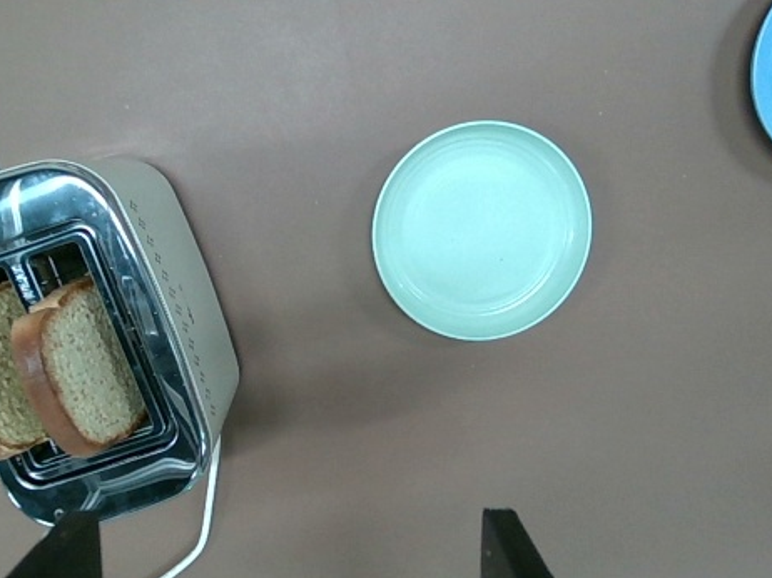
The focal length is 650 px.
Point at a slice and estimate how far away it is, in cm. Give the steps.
Position in the image: (74, 371)
Edge pixels: (45, 300), (105, 447)
Apparent span = √((105 − 45)² + (447 − 300)²) = 159 px
True span ≈ 10.1 cm
Distance from the camera = focal length × true span / apparent span = 650 × 10.1 / 159 = 41.3 cm
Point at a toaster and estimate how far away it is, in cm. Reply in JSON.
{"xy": [37, 228], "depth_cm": 41.2}
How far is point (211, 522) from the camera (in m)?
0.66
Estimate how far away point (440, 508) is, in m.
0.66
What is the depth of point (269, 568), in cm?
66.6
